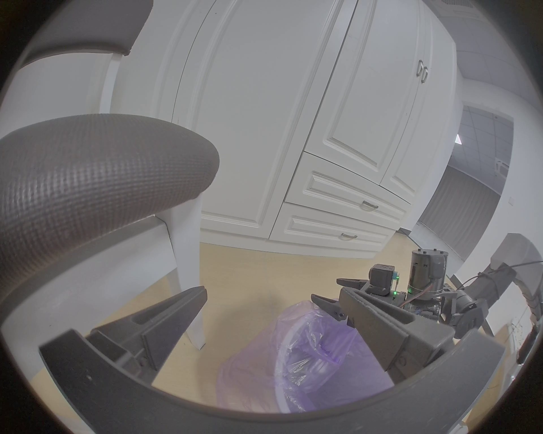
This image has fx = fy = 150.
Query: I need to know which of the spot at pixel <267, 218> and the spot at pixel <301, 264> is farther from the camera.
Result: The spot at pixel <301, 264>
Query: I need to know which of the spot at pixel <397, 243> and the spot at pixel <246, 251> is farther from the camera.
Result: The spot at pixel <397, 243>
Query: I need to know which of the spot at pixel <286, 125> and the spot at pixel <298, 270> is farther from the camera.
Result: The spot at pixel <298, 270>
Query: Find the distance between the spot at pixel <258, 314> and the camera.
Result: 40.3 cm
